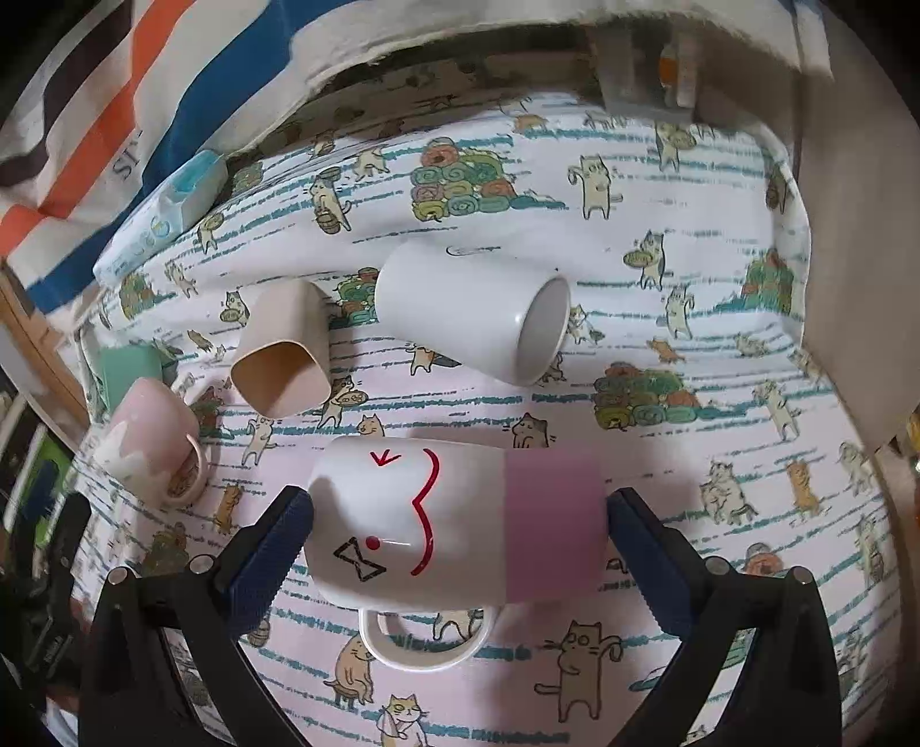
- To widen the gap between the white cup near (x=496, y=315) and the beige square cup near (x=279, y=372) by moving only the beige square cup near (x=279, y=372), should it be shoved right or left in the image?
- Left.
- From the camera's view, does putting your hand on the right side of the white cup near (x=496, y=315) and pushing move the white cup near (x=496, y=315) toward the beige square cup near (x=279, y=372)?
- Yes.
